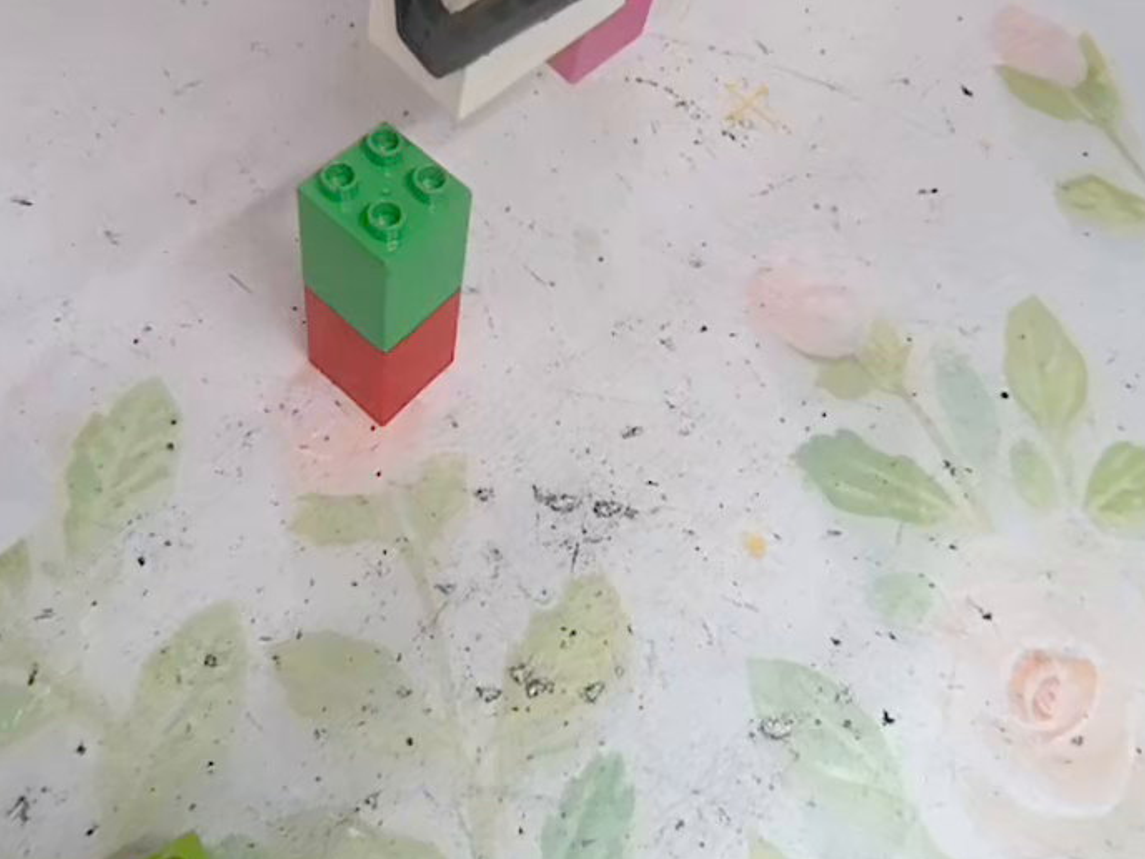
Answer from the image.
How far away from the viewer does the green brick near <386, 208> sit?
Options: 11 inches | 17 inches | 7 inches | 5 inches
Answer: 11 inches
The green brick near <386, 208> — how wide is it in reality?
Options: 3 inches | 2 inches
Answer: 2 inches
